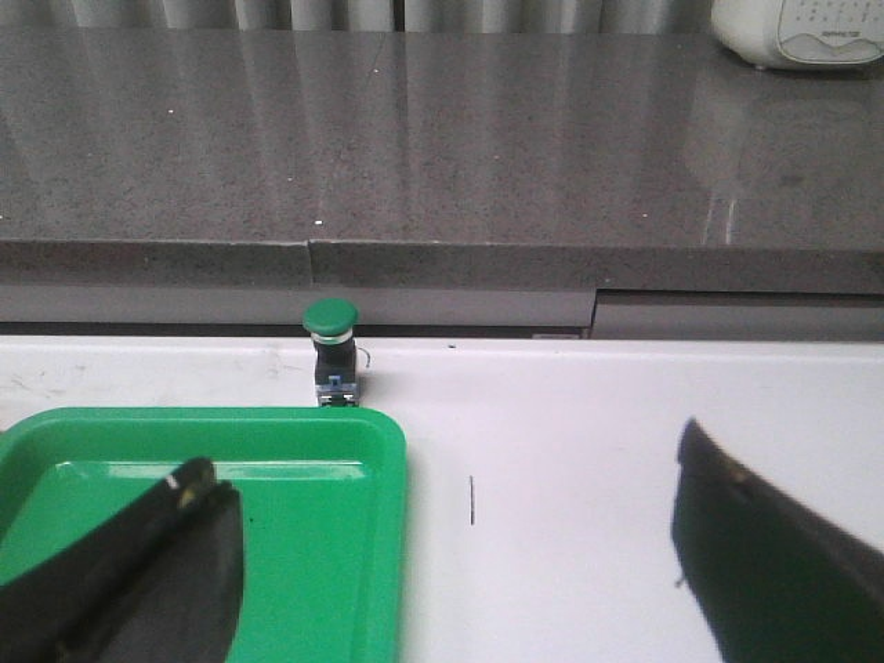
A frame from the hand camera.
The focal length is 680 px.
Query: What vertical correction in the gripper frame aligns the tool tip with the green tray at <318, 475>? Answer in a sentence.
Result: In the gripper frame, the vertical correction needed to align with the green tray at <318, 475> is 18.5cm down.
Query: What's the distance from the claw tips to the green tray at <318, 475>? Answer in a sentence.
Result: The green tray at <318, 475> lies roughly 34.9cm from the fingertips.
